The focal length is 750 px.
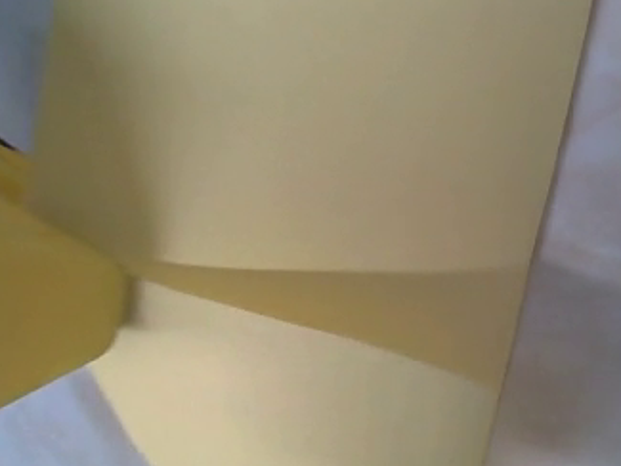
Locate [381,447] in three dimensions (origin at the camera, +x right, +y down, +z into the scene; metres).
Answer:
(0.015, 0.044, 0.153)

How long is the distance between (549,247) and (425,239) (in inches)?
0.96

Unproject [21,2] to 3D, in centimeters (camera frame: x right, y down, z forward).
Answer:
(-7.9, -6.4, 22.1)

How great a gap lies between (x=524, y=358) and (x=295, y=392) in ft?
0.16

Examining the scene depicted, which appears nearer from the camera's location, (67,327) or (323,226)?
(67,327)

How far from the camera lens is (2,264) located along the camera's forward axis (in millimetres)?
107

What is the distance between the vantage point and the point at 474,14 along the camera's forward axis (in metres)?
0.14

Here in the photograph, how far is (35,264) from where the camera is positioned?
0.368 feet

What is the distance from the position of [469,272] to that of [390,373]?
2.6 centimetres

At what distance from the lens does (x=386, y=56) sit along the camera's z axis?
14.6cm

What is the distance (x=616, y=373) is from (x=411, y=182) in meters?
0.05

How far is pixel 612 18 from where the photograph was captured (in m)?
0.14

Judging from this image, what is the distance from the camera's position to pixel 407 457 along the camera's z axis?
15.1 cm

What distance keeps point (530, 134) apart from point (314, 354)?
0.06 metres

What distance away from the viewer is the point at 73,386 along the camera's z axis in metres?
0.20

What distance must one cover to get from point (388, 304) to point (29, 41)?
0.13m

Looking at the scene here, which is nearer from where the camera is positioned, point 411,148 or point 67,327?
point 67,327

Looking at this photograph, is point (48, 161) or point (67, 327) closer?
point (67, 327)

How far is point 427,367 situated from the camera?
15.0 centimetres

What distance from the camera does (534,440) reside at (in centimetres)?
13.9

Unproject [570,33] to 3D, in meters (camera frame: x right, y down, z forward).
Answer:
(0.050, -0.039, 0.141)
